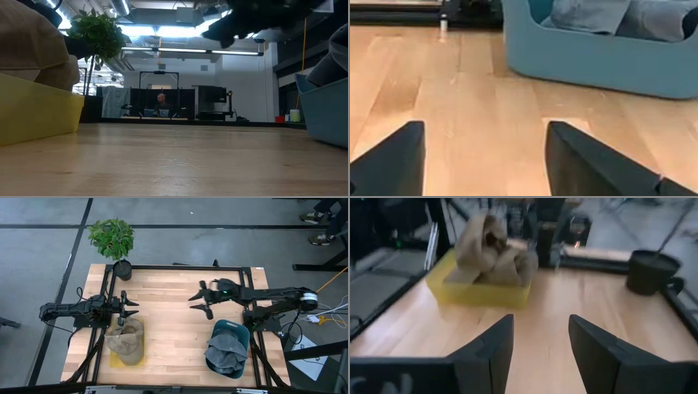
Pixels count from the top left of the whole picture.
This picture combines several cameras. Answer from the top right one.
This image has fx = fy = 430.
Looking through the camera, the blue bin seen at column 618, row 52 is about 0.52 meters away.
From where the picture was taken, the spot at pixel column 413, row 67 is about 0.58 meters away.
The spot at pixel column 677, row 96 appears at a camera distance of 0.54 meters.
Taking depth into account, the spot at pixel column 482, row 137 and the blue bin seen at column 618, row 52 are 0.19 meters apart.
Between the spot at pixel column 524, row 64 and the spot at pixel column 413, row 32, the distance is 0.24 meters.
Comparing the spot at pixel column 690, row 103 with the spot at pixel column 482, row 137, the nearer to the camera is the spot at pixel column 482, row 137.
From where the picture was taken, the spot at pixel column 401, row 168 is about 0.08 meters away.
